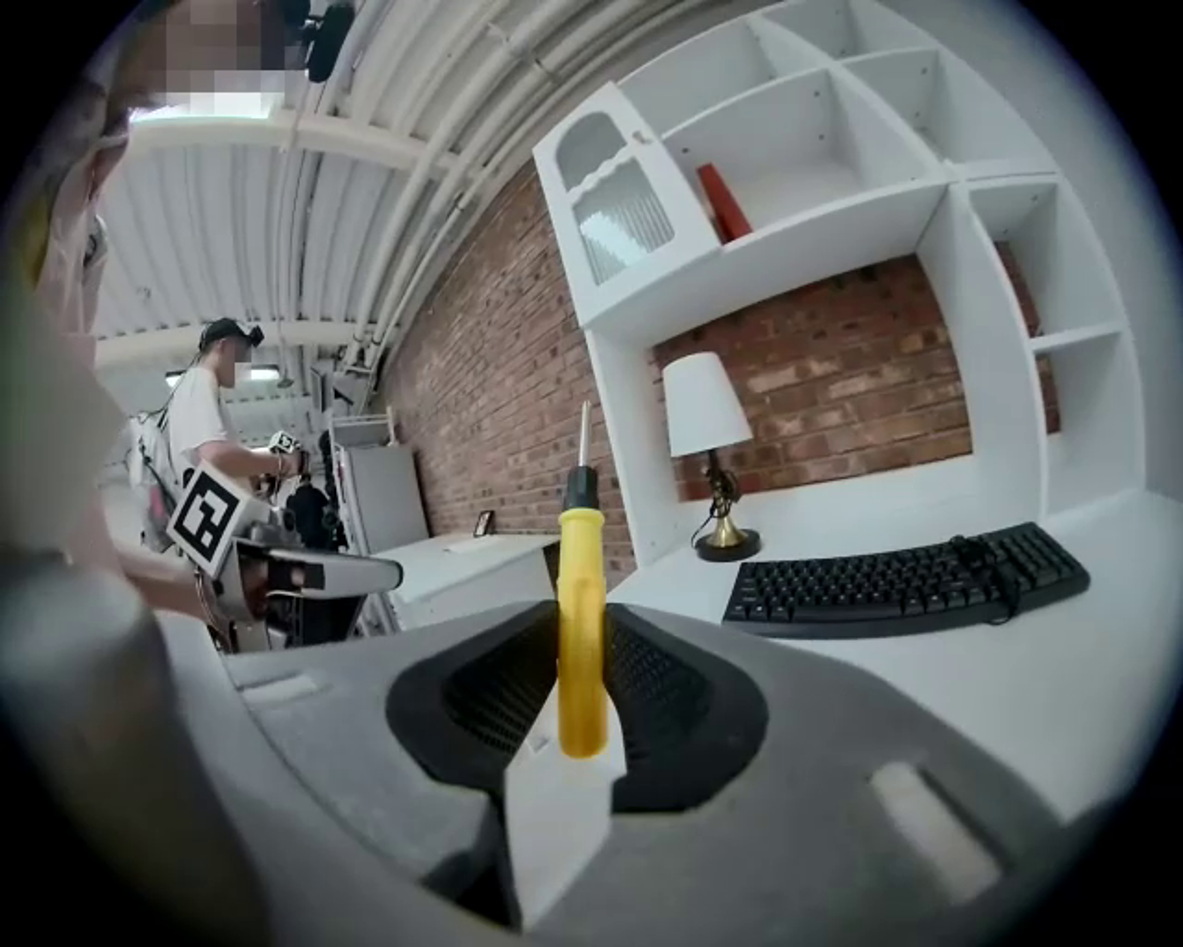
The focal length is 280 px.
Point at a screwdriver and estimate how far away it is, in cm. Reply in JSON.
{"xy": [581, 611], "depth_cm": 10.4}
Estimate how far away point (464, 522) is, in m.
1.728
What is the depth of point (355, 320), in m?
2.136
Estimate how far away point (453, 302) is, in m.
1.483
